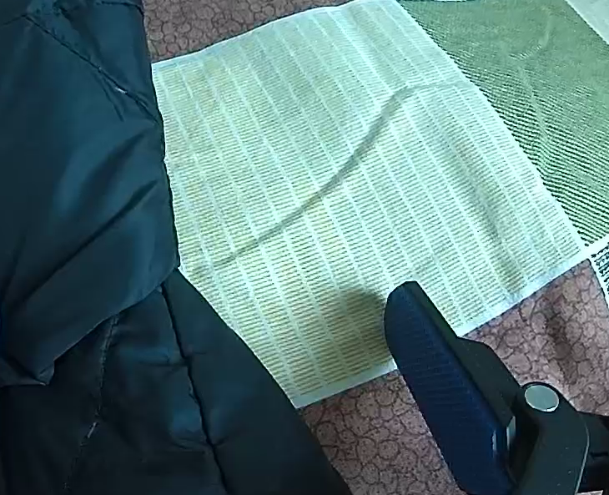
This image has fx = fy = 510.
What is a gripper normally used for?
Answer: Grasping and holding things
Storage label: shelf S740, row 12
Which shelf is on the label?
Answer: The label says shelf S740.
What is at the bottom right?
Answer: A dark gripper finger
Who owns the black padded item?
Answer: I can't tell who owns it from the photo.
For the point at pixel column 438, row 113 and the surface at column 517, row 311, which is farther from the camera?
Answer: The point at pixel column 438, row 113 is more distant.
